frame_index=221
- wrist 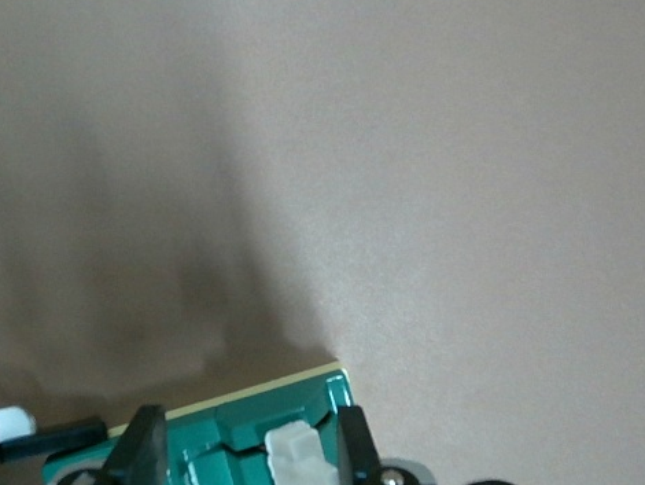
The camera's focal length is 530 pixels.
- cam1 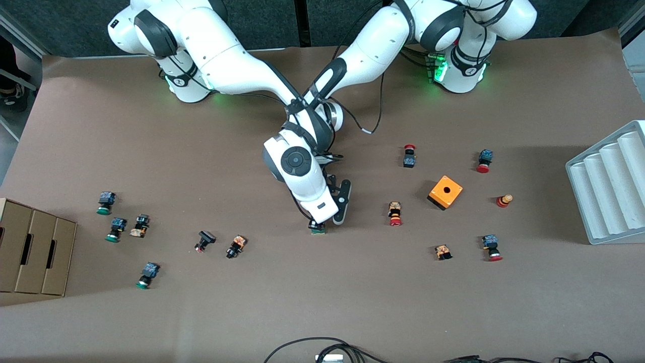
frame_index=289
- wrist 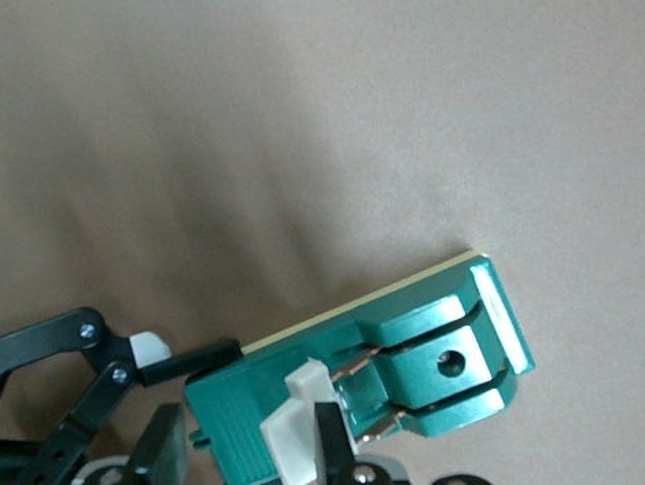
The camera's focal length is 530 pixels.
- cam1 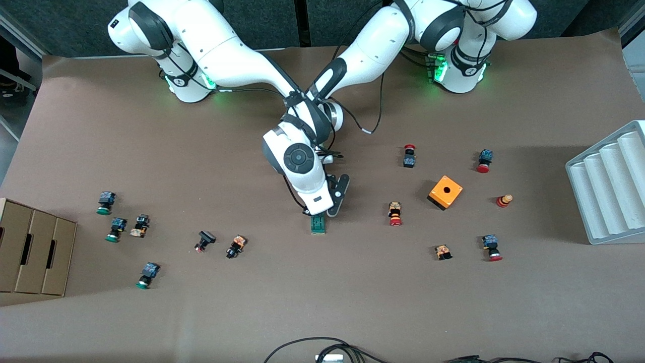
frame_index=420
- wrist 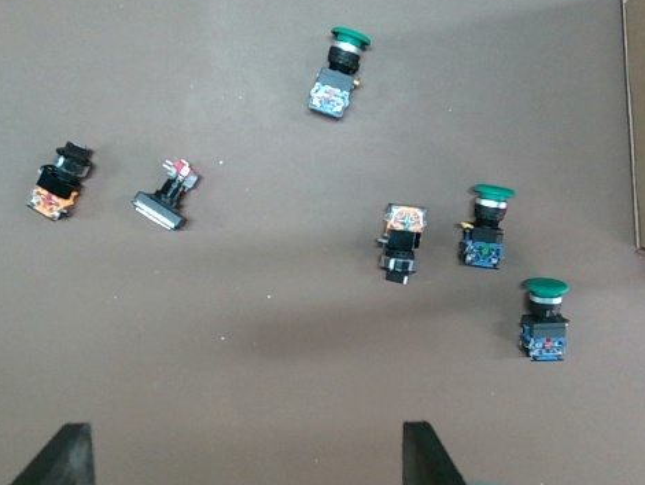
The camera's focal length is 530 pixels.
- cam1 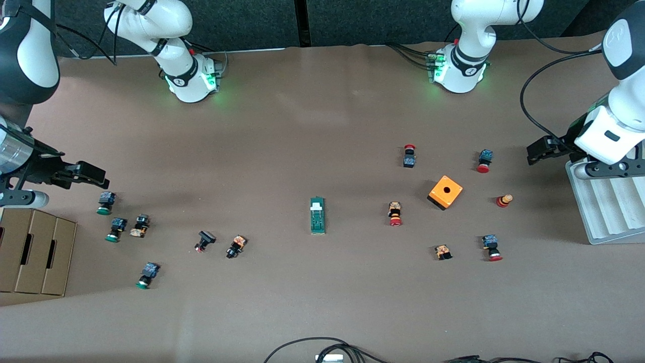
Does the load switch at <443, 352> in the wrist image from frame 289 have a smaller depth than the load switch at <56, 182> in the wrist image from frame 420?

Yes.

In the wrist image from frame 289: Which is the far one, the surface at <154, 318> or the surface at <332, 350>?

The surface at <154, 318>.

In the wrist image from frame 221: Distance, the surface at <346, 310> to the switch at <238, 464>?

3.1 in.

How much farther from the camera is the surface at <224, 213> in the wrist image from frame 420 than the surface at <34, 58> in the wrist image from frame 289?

12.9 in.

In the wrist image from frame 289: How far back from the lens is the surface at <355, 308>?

7.8 in.

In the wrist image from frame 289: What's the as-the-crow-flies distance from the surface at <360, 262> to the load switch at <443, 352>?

2.2 in.

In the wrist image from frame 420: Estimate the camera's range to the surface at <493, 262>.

20.5 in.

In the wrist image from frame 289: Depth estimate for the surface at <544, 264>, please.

8.4 in.

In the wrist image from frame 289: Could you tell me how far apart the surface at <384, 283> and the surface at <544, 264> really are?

2.4 in.

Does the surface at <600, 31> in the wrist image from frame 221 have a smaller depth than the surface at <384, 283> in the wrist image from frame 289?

No.

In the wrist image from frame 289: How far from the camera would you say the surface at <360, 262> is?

8.4 in.

